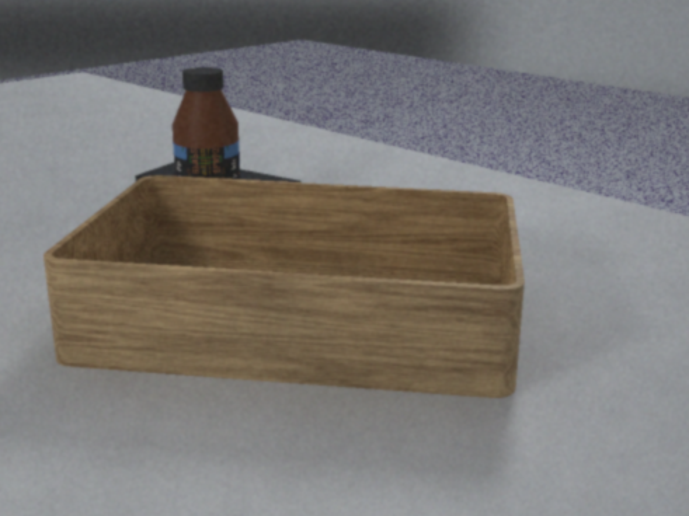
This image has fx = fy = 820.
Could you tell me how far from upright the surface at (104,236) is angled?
About 0°.
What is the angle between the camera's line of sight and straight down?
About 67°.
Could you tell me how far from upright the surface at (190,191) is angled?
About 0°.
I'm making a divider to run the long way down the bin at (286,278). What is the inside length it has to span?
About 25 cm.
